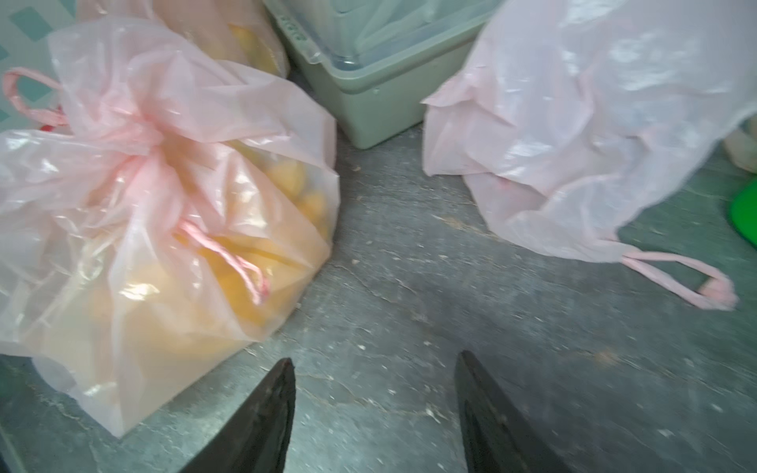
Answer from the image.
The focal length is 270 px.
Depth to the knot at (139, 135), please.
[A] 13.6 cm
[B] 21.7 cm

A

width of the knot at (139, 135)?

1.6 cm

